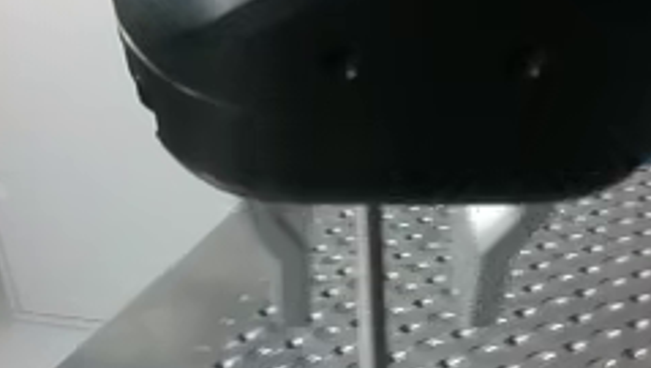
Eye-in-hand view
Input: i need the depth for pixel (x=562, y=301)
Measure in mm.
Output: Roughly 326 millimeters.
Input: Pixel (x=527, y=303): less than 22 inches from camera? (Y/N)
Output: Y
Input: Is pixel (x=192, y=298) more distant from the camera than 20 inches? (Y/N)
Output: N
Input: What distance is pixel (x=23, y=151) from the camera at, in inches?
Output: Somewhere near 61 inches.
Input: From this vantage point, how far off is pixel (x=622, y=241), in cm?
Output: The camera is 37 centimeters from pixel (x=622, y=241).
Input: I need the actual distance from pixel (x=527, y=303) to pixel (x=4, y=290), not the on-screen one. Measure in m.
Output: roughly 1.79 meters
